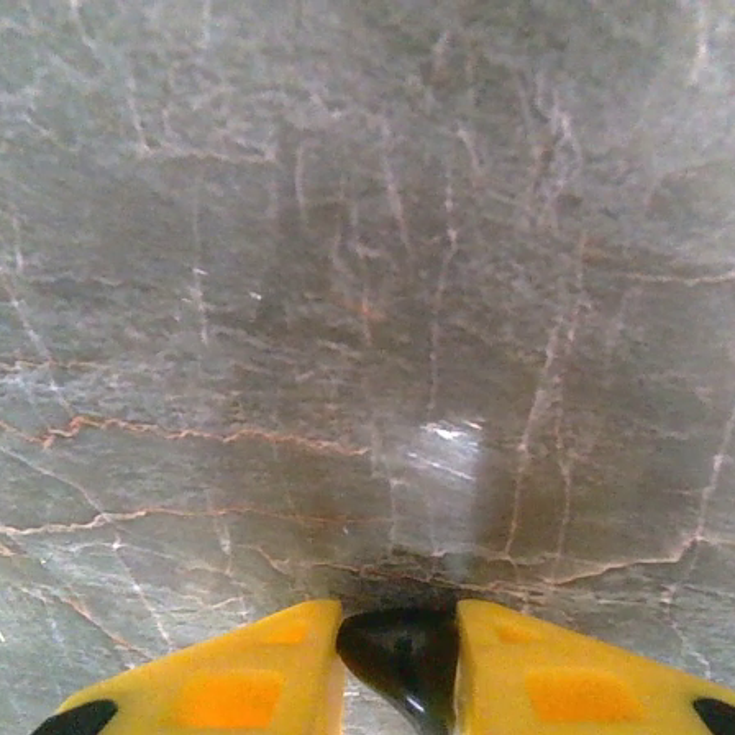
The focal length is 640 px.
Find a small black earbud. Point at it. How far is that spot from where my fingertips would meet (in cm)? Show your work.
Where the fingertips would meet: at (402, 629), depth: about 9.3 cm
Small black earbud: at (402, 658), depth: about 8.7 cm
Ahead = object depth - fingertip depth = 8.7 - 9.3 = -0.6 cm
Right of the fingertips: about 0.0 cm
Down from the fingertips: about 0.1 cm
Straight-line distance = sqrt(ahead^2 + right^2 + down^2) = sqrt((-0.6)^2 + 0.0^2 + 0.1^2) = 0.6 cm
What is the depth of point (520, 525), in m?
0.080
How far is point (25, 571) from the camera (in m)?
0.096
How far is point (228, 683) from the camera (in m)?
0.070
